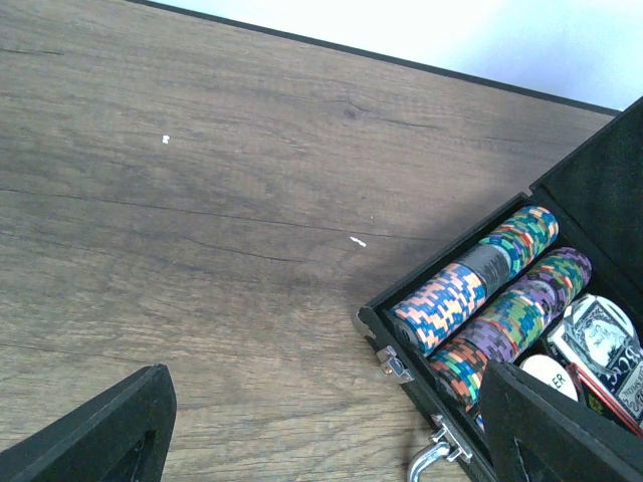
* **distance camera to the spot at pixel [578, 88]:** 51 centimeters
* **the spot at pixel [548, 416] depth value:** 7 centimeters
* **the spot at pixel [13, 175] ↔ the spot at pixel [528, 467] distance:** 35 centimeters
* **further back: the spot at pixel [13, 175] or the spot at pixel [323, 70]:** the spot at pixel [323, 70]
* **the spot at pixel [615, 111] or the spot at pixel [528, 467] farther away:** the spot at pixel [615, 111]
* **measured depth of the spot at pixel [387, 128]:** 40 centimeters
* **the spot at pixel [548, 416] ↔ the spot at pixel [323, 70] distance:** 41 centimeters
